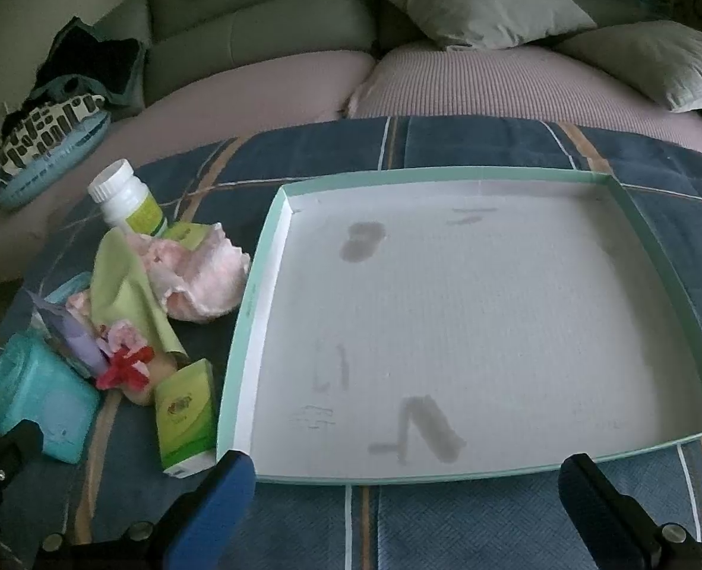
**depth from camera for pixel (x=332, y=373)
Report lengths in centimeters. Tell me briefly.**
The camera sees pixel (x=332, y=373) at a depth of 21.1 cm.

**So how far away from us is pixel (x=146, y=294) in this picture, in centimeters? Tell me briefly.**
Pixel (x=146, y=294) lies at roughly 23.1 cm from the camera.

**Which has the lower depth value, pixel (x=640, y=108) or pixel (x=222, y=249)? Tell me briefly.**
Weighing pixel (x=640, y=108) against pixel (x=222, y=249) for camera distance, the nearer is pixel (x=222, y=249).

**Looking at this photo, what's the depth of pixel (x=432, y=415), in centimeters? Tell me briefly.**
In camera coordinates, pixel (x=432, y=415) has a depth of 18.3 cm.

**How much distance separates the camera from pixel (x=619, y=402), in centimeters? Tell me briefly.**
The estimated depth of pixel (x=619, y=402) from the camera is 16.0 cm.

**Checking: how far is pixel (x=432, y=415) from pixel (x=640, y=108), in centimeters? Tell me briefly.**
The direct distance between pixel (x=432, y=415) and pixel (x=640, y=108) works out to 61.5 cm.

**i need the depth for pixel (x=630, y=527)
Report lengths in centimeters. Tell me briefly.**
Pixel (x=630, y=527) appears at a camera distance of 4.9 cm.

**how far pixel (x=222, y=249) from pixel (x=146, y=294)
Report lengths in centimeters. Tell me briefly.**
Taking depth into account, pixel (x=222, y=249) and pixel (x=146, y=294) are 6.5 cm apart.

